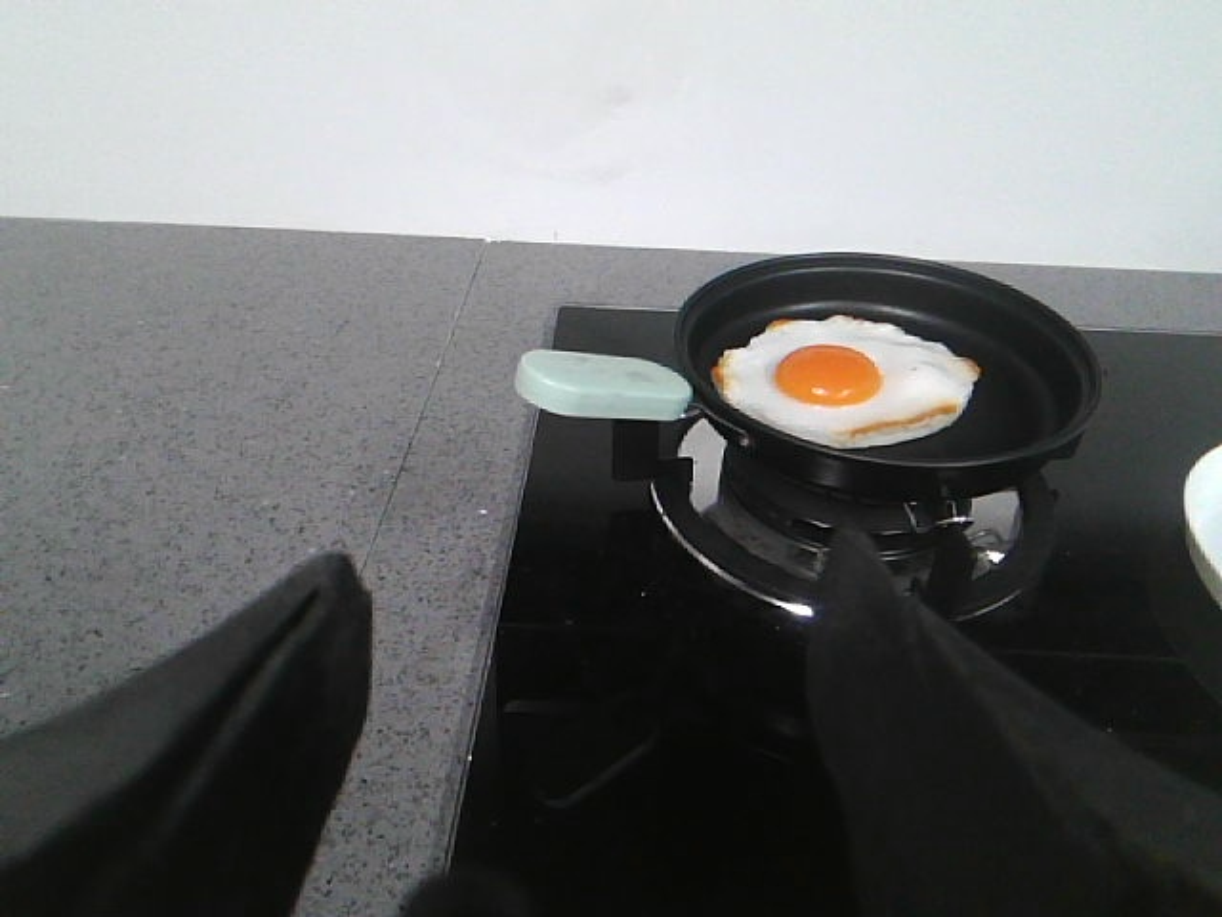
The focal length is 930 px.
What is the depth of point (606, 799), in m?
0.304
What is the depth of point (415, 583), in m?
0.384
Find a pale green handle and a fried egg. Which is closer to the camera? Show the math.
Pale green handle: pixel (566, 383), depth ≈ 29.9 cm
Fried egg: pixel (842, 381), depth ≈ 37.9 cm
Depths: 29.9 < 37.9
Closer: pale green handle
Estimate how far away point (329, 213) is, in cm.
66.4
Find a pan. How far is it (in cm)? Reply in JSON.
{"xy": [1033, 402], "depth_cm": 38.2}
